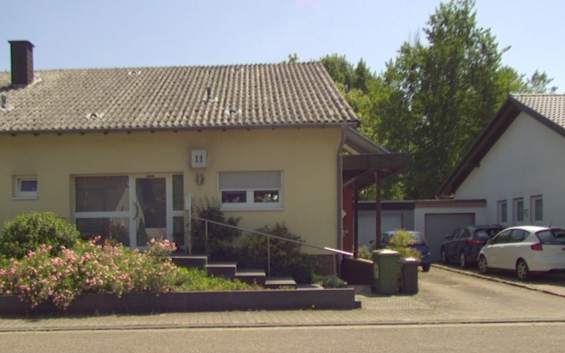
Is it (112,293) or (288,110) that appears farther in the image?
(288,110)

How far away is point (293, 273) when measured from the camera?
13.6 metres

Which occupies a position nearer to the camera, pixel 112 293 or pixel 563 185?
pixel 112 293

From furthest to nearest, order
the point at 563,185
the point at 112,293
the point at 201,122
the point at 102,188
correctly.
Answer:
the point at 563,185 → the point at 102,188 → the point at 201,122 → the point at 112,293

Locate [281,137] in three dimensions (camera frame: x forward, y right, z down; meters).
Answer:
(15.14, -0.06, -0.93)

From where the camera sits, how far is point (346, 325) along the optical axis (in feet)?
31.4

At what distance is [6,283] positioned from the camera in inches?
422

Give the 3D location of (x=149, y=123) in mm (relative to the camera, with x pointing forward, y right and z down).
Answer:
(14523, -3298, -1284)

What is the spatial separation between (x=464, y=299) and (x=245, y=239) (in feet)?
16.8

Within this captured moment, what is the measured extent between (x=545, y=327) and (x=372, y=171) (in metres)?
8.75

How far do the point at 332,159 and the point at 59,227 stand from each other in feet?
22.4

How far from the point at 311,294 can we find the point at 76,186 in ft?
24.2

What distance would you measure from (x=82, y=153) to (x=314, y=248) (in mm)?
6346

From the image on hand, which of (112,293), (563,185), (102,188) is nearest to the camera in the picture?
(112,293)

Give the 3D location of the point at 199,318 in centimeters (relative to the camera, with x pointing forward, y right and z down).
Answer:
(999, -144, 239)

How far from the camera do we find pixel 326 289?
37.7ft

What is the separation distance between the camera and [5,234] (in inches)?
573

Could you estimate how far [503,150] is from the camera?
25378 millimetres

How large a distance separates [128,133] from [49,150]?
6.84ft

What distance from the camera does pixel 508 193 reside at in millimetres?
24820

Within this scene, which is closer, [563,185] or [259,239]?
[259,239]

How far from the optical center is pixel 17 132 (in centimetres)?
1406

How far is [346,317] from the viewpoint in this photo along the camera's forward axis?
10340mm
